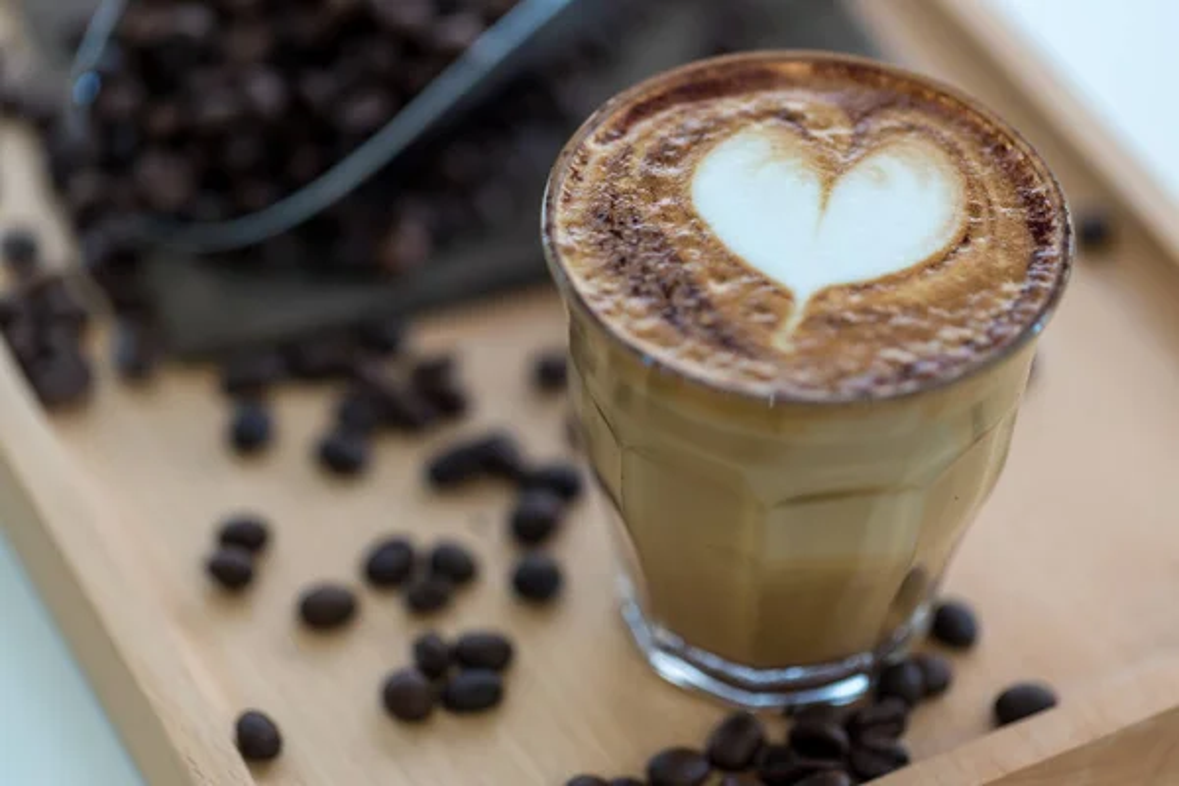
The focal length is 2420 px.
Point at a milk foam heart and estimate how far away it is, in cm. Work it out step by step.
Location: (828, 209)
Edge pixels: (692, 201), (965, 217)
Span in pixels = √((965 - 692)² + (217 - 201)²) = 273 px
True span ≈ 4.4 cm
Distance from the camera = focal length · true span / span in pixels = 2420 · 4.4 / 273 = 39.0 cm
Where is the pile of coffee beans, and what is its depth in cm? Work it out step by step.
Location: (449, 676)
Edge pixels: (382, 702), (513, 651)
Span in pixels = √((513 - 382)² + (702 - 651)²) = 141 px
True span ≈ 2.4 cm
Distance from the camera = focal length · true span / span in pixels = 2420 · 2.4 / 141 = 41.2 cm
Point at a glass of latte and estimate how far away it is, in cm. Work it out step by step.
Location: (798, 354)
Edge pixels: (763, 702), (822, 54)
Span in pixels = √((822 - 763)² + (702 - 54)²) = 651 px
True span ≈ 10.3 cm
Distance from the camera = focal length · true span / span in pixels = 2420 · 10.3 / 651 = 38.3 cm
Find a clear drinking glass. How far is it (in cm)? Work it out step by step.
Location: (781, 505)
Edge pixels: (592, 464), (952, 553)
Span in pixels = √((952 - 592)² + (553 - 464)²) = 371 px
True span ≈ 6.0 cm
Distance from the camera = focal length · true span / span in pixels = 2420 · 6.0 / 371 = 39.1 cm
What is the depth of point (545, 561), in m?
0.43
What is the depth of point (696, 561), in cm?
40.1
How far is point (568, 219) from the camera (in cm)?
38.5
